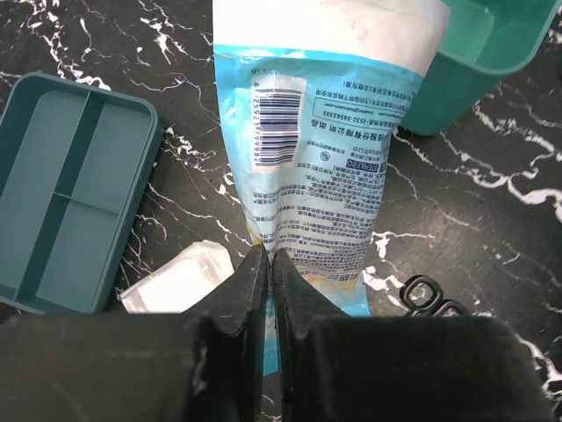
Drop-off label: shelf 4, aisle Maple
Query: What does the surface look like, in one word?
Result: Marble
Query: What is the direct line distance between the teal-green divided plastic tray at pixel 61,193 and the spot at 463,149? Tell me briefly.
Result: They're about 38.0 cm apart.
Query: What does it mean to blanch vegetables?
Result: Boil briefly, then cool quickly
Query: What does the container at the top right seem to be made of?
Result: It seems to be made of green plastic.
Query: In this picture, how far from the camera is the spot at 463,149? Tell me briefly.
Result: It's about 31.3 cm away.
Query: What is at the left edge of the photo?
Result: It is a teal-grey tray with compartments.
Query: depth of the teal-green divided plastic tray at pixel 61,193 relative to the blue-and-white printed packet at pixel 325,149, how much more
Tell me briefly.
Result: About 20.2 cm.
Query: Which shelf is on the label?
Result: The label says shelf 4.
